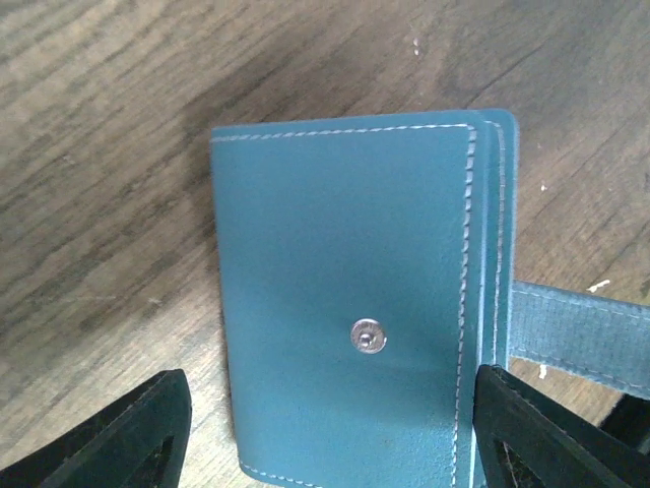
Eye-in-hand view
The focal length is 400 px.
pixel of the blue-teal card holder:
<346, 294>
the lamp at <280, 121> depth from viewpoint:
no lamp visible
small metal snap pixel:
<368, 337>
